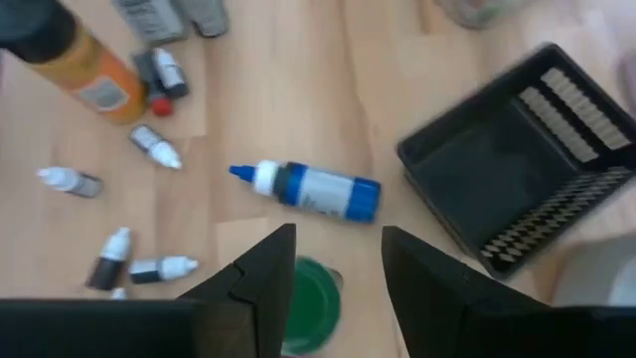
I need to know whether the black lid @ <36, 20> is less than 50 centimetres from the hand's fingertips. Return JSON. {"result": true}
